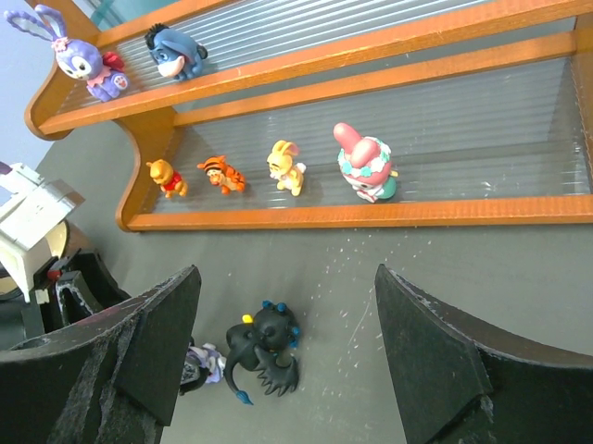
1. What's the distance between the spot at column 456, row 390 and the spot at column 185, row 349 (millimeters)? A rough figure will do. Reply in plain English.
The segment joining the spot at column 456, row 390 and the spot at column 185, row 349 has a length of 92 mm.
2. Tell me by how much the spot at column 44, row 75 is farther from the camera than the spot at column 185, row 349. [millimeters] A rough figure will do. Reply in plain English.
The depth of the spot at column 44, row 75 exceeds that of the spot at column 185, row 349 by 595 mm.
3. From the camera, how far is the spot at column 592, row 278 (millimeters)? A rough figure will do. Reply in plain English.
Along the camera's viewing axis, the spot at column 592, row 278 is 246 mm out.
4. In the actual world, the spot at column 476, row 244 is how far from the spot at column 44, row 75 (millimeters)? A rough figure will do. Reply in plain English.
Going straight from the spot at column 476, row 244 to the spot at column 44, row 75 covers 849 mm.
